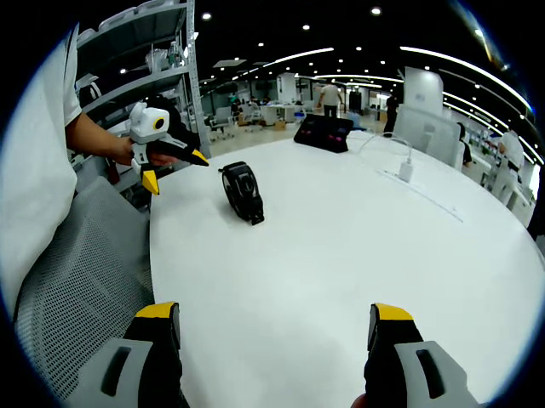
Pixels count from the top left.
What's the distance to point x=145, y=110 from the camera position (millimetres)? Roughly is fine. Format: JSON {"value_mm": 230}
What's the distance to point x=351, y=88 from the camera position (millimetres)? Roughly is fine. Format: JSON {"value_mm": 4340}
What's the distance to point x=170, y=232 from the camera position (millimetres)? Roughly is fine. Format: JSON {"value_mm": 294}
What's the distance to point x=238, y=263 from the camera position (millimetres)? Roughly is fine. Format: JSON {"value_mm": 230}
